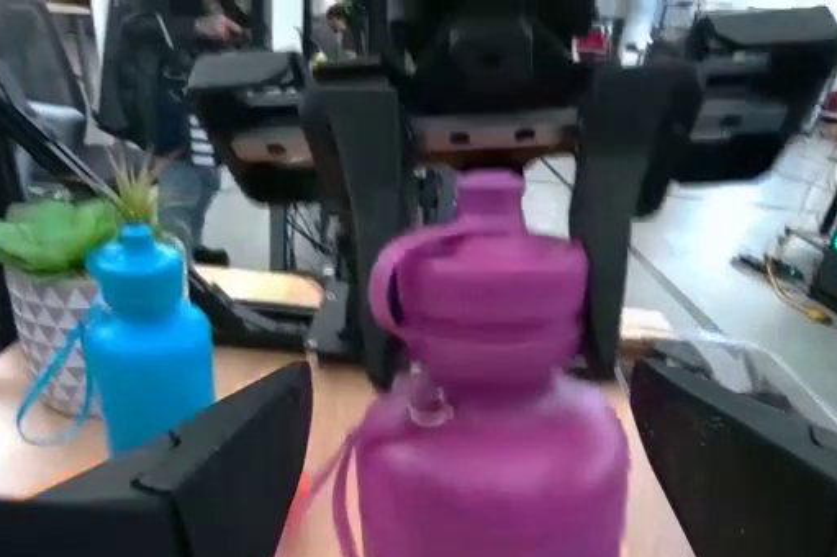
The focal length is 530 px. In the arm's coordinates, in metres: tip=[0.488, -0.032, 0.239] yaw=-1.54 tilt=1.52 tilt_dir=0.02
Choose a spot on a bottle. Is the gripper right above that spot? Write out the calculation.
Bottle: at (480, 393)
Spot straight below the gripper: (459, 493)
Offset right in the picture ≈ 0.003 m
Offset up in the picture ≈ 0.014 m
Picture right, in the arm's axes = (cos(yaw), sin(yaw)) = (cos(-1.54), sin(-1.54)) = (0.031, -1.000)
Picture up, in the arm's axes = (-sin(yaw), cos(yaw)) = (1.000, 0.031)
Move = offset right × picture right + offset up × picture up = 0.003 × (0.031, -1.000) + 0.014 × (1.000, 0.031) = (0.014, -0.003) m
Goal = tip + move = (0.488, -0.032) + (0.014, -0.003) = (0.502, -0.035) m
Length of the move = √(0.014² + (-0.003)²) = 0.014 m
Lined up (within 0.02 m)? 0.014 < 0.02, so yes
